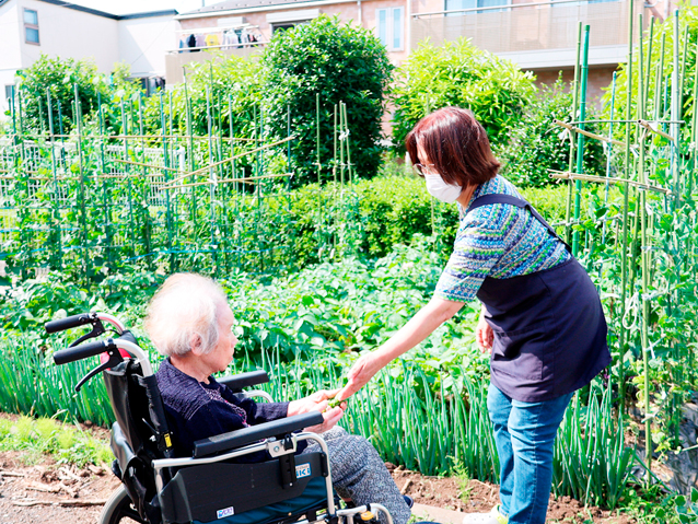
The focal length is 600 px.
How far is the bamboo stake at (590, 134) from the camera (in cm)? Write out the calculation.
Endpoints: (554, 122), (636, 148)
Physical size ≈ 33.0 cm
Size in pixels = √((636 − 554)² + (148 − 122)²) = 86 px
Depth = focal length × physical size ÷ size in pixels = 600 × 33.0 ÷ 86 = 230.2 cm
